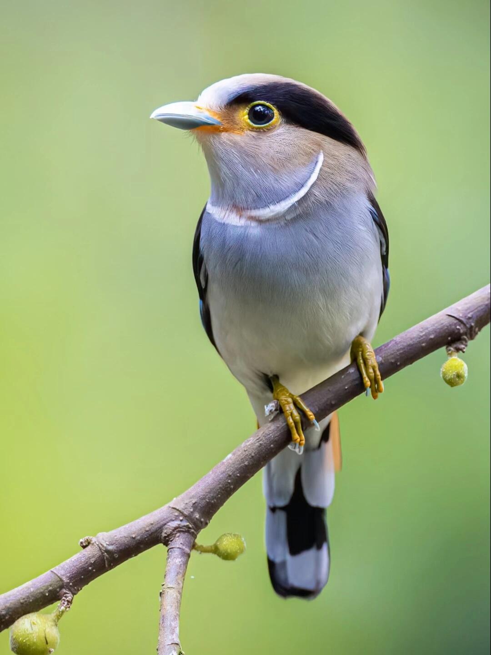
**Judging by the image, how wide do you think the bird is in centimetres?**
5.6

